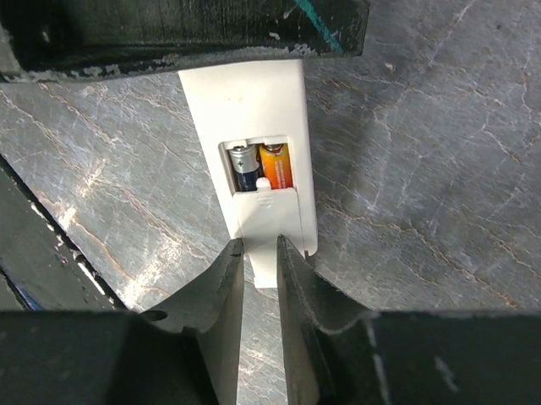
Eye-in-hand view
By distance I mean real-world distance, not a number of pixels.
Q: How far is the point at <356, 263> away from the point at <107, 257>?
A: Estimated: 149 millimeters.
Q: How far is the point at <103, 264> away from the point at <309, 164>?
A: Estimated: 162 millimeters.
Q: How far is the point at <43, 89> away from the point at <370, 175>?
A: Estimated: 195 millimeters.
